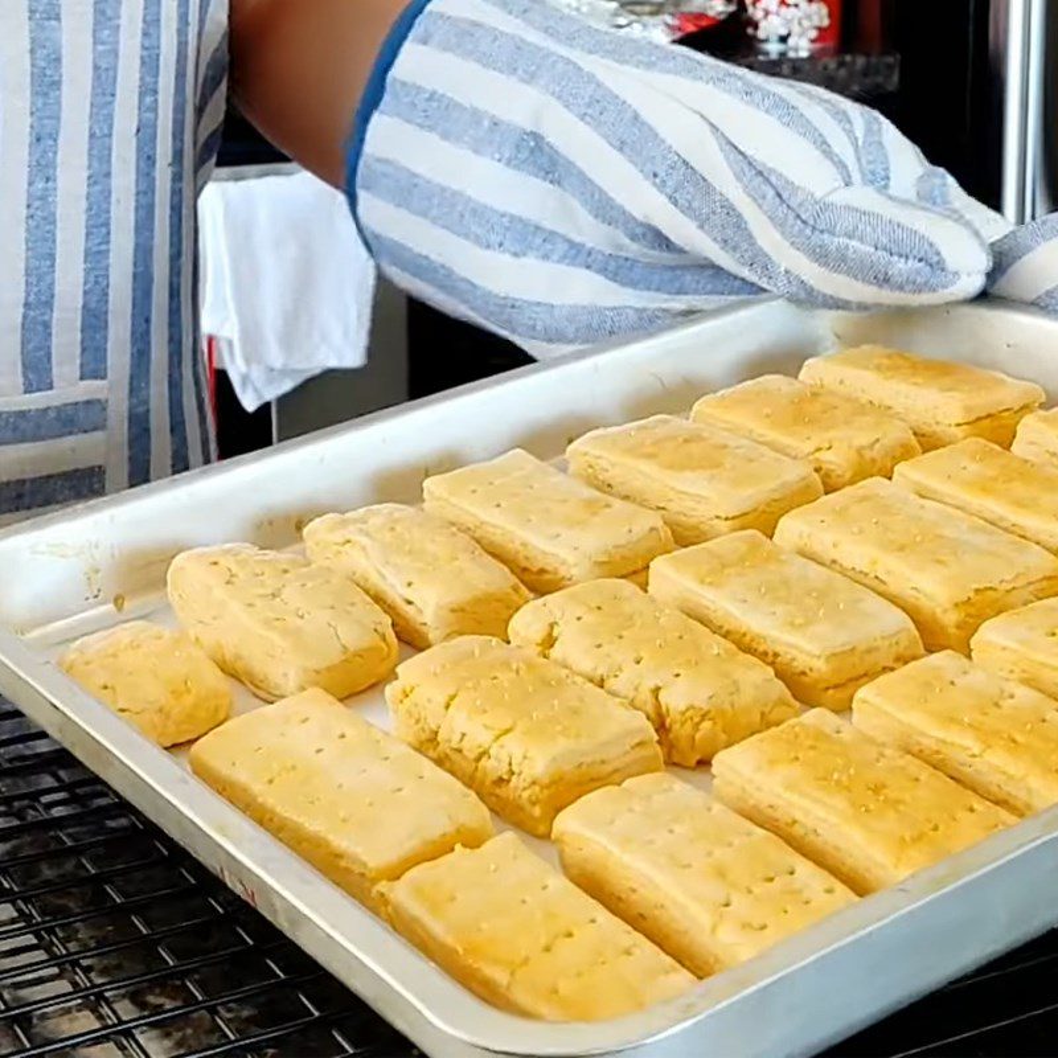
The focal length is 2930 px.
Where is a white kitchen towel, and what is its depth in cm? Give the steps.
Position in the image: (281, 283)
Opposite edges: (267, 175), (294, 386)
Size in the image = √((294 - 267)² + (386 - 175)²) = 213 px
True size ≈ 20.0 cm
Distance from the camera = focal length · true size / size in the image = 2930 · 20.0 / 213 = 275.1 cm
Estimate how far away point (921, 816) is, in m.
1.274
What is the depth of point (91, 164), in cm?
164.7
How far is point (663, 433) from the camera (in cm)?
156.6
